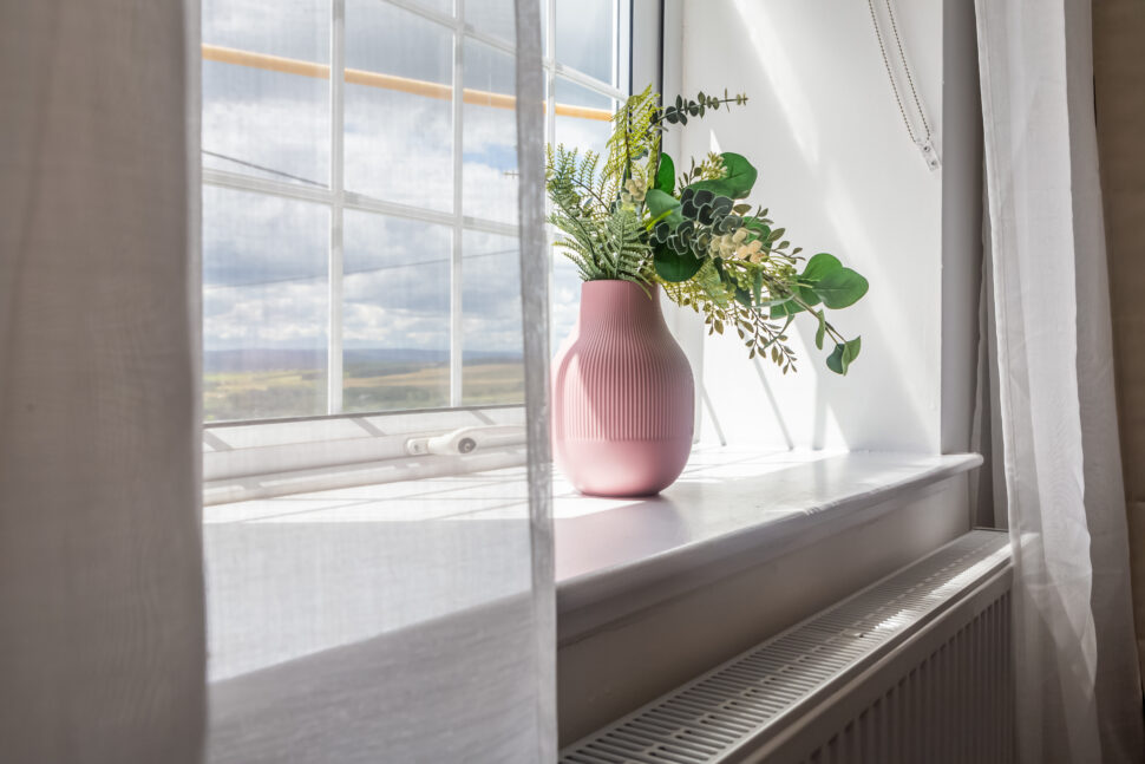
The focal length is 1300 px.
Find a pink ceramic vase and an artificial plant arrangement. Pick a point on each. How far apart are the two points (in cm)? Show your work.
Pink ceramic vase: pixel (621, 394), depth ≈ 124.1 cm
Artificial plant arrangement: pixel (694, 234), depth ≈ 124.9 cm
Difference across the image ≈ 17.0 cm
Depth difference = 124.9 − 124.1 = 0.8 cm
Distance = √(difference across the image² + depth difference²) = √(17.0² + 0.8²) = 17.0 cm
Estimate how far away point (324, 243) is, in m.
0.664
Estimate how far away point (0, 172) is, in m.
0.563
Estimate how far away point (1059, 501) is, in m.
1.578
